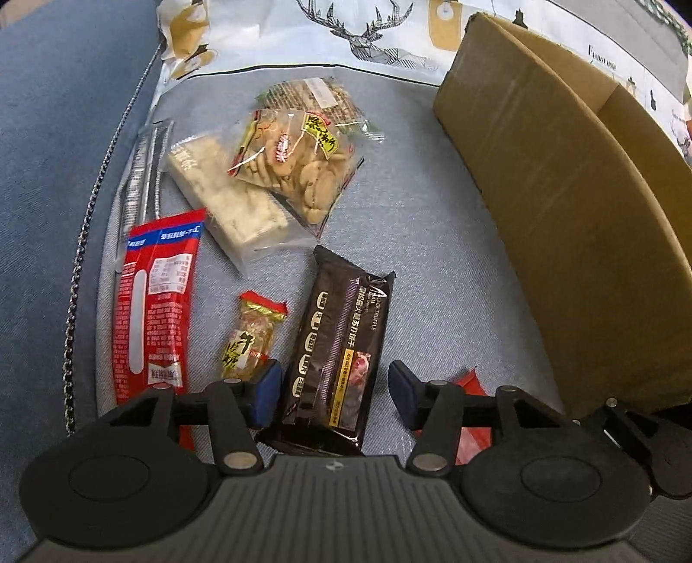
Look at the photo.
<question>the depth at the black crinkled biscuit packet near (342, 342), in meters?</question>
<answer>It's about 0.154 m away.</answer>
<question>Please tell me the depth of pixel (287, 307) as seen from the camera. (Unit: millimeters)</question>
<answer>Maybe 180 mm.</answer>
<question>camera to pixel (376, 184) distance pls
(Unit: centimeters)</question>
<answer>Looks like 23.3 cm.</answer>
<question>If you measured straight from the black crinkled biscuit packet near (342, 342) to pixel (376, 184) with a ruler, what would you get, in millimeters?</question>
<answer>Somewhere around 134 mm.</answer>
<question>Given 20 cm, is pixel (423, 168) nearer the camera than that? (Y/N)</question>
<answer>N.</answer>
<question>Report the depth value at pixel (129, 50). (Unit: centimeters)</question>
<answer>The depth is 18.5 cm.</answer>
